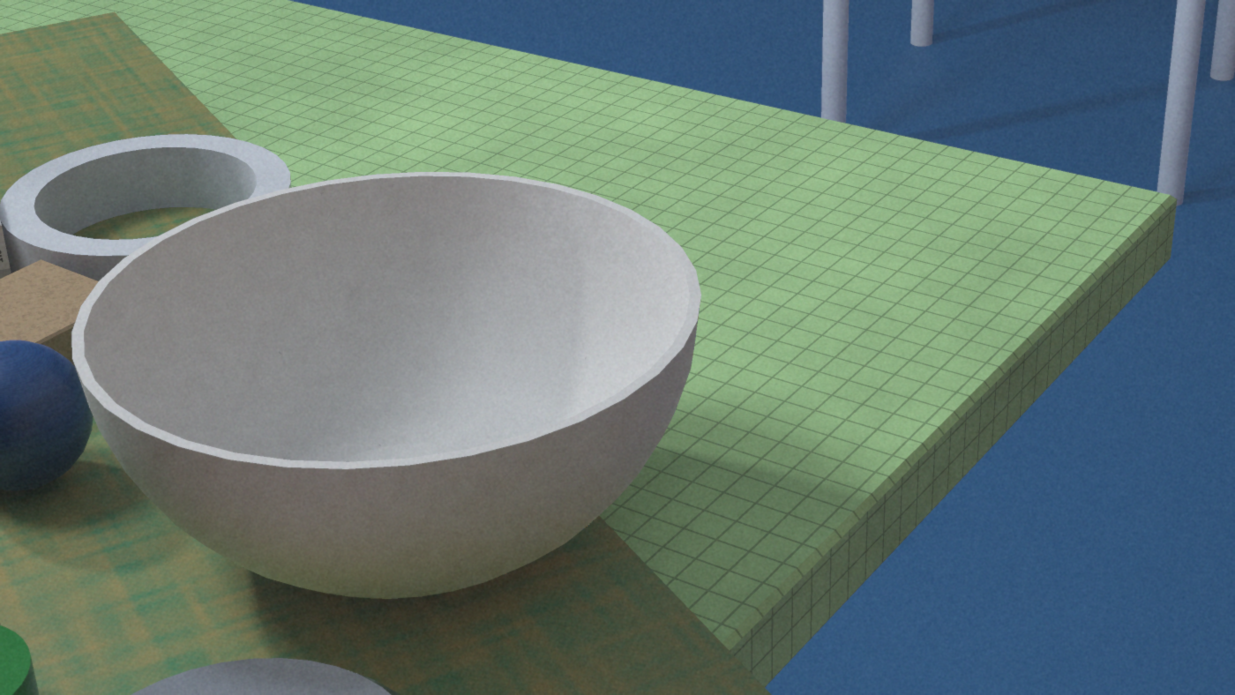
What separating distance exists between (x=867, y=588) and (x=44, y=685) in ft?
3.788

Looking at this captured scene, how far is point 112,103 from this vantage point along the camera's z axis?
0.840 m

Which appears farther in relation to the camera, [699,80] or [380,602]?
[699,80]

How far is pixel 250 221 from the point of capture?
590mm

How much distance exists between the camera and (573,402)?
1.919 feet

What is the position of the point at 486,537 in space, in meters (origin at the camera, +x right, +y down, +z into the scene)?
(-0.031, 0.045, 0.484)

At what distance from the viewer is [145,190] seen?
2.442ft

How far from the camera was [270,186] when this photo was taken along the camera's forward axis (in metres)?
0.704

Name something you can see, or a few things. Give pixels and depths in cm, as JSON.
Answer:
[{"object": "bowl", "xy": [391, 373], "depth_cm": 60.5}]

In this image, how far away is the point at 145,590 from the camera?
0.539m

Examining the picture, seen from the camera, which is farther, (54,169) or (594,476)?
(54,169)

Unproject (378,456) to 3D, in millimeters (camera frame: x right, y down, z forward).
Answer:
(-69, 31, 586)

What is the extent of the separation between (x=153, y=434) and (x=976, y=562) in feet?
4.031

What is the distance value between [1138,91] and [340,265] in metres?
2.020

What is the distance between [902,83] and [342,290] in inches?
78.20

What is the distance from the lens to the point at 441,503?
1.543 feet

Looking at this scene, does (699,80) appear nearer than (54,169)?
No

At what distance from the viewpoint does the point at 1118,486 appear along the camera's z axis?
1.719 meters
